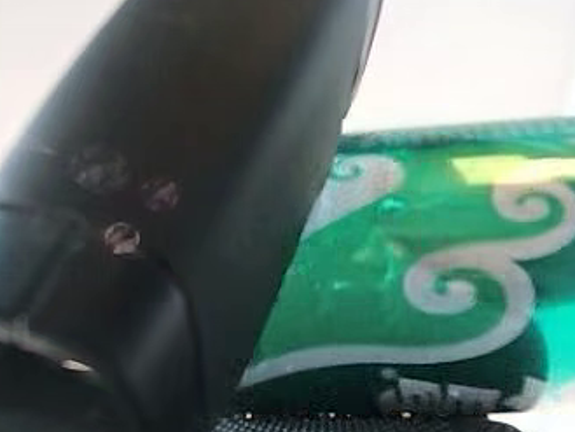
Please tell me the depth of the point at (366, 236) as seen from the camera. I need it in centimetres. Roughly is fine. Approx. 8 centimetres
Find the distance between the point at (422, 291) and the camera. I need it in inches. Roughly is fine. Approx. 3 inches
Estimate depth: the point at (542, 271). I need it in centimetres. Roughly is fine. Approx. 8 centimetres
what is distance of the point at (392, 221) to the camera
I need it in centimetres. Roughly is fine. Approx. 8 centimetres
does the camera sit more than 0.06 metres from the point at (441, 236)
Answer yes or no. Yes
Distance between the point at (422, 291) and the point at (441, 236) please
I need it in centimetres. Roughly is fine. Approx. 1 centimetre
